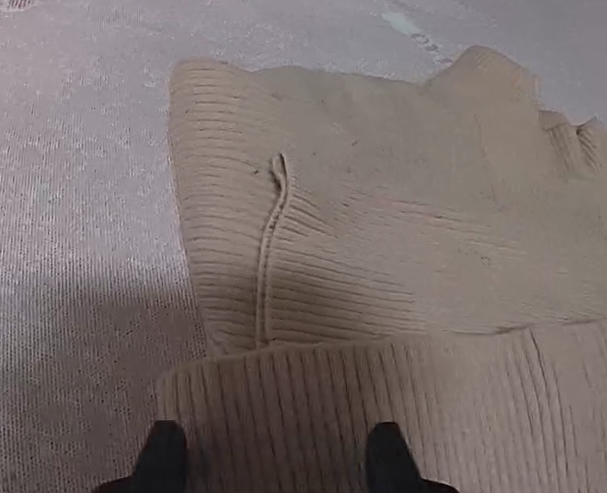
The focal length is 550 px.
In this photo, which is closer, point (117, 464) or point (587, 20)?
point (117, 464)

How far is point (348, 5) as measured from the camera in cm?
37.2

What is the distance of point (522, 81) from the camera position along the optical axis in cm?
29.1

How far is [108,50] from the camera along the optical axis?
256 millimetres

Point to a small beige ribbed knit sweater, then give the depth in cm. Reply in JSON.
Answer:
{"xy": [459, 233], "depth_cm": 20.7}

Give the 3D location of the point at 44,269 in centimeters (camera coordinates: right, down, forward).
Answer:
(-8.4, 0.6, 16.5)

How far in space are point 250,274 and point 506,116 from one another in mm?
192

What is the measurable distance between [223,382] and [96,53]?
0.195m

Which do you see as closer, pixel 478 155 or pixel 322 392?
pixel 322 392

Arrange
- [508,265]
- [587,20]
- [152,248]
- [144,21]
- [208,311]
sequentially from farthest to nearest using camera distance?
[587,20] → [144,21] → [508,265] → [152,248] → [208,311]

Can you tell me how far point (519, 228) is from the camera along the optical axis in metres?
0.230

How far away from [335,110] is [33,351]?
15.9 cm

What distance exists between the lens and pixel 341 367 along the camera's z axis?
145mm

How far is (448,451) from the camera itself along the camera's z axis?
14.2 cm

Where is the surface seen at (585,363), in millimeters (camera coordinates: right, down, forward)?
(105, 41, 181)

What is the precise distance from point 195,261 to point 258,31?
193 mm

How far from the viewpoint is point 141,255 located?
180 mm

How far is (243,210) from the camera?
17.2cm
